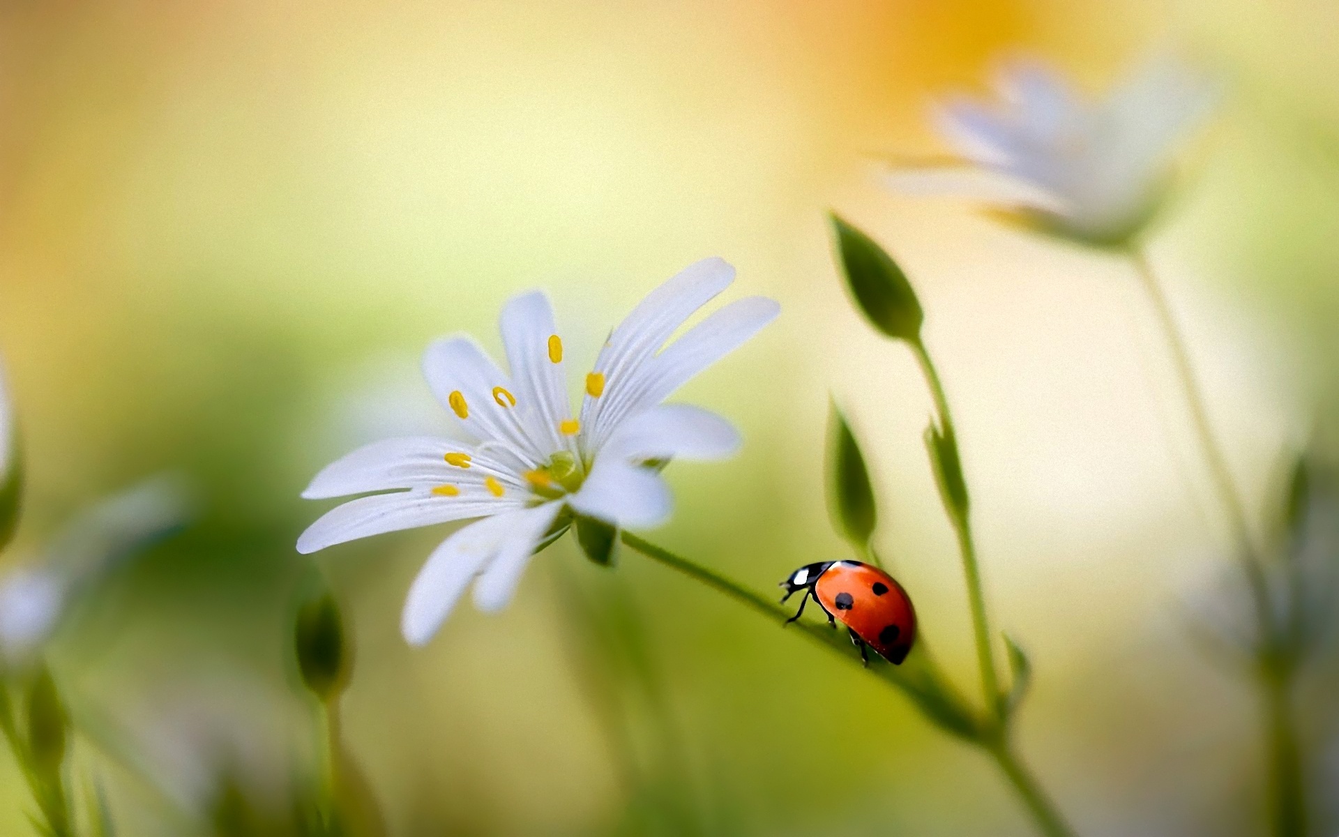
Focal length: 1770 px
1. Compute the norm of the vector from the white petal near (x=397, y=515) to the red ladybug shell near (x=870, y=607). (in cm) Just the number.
2.3
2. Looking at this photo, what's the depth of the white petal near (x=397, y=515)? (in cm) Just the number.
8.6
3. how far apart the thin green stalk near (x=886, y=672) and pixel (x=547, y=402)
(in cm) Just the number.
2.4
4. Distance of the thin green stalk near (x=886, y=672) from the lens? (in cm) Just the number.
8.5
